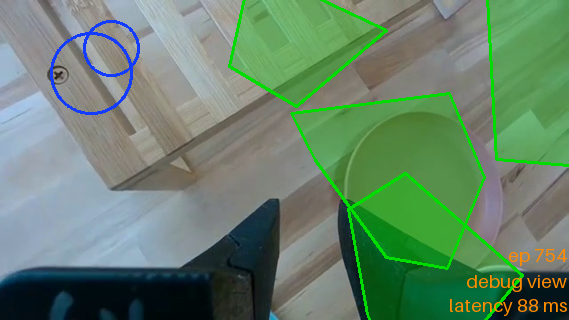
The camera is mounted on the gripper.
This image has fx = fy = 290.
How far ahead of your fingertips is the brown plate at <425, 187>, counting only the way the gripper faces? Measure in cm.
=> 20.8 centimetres
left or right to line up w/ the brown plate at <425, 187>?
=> Right
